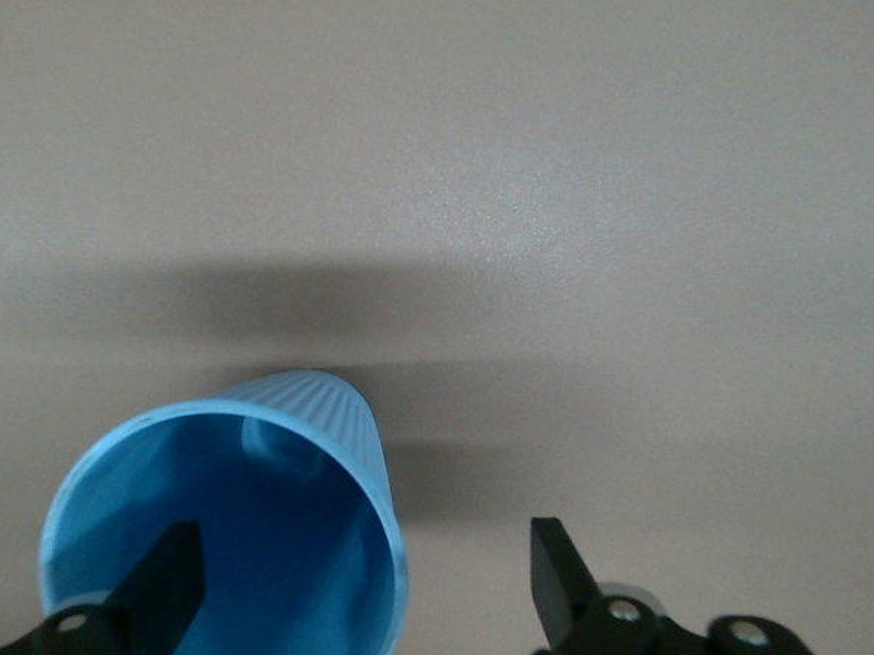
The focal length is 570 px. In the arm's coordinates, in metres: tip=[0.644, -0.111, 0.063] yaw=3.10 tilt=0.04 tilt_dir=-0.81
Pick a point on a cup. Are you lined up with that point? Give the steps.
Cup: at (274, 460)
Where the gripper would land: (380, 454)
Offset right in the image ≈ -0.042 m
Offset up in the image ≈ -0.001 m
Image right, in the arm's axes = (cos(yaw), sin(yaw)) = (cos(3.10), sin(3.10)) = (-0.999, 0.042)
Image up, in the arm's axes = (-sin(yaw), cos(yaw)) = (-0.042, -0.999)
Move = offset right × image right + offset up × image up = -0.042 × (-0.999, 0.042) + (-0.001) × (-0.042, -0.999) = (0.042, -0.001) m
Target = tip + move = (0.644, -0.111) + (0.042, -0.001) = (0.686, -0.112) m
Distance to move = √(0.042² + (-0.001)²) = 0.042 m
Lined up (within 0.02 m)? 0.042 ≥ 0.02, so no
